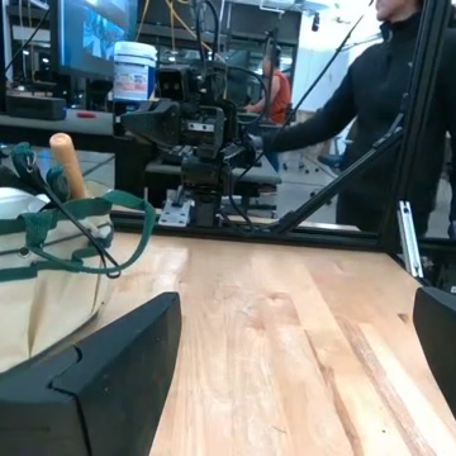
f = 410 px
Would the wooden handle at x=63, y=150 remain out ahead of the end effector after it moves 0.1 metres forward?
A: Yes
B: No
A
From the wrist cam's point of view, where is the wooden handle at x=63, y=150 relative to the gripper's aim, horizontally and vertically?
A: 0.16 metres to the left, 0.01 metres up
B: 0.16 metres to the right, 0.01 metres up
A
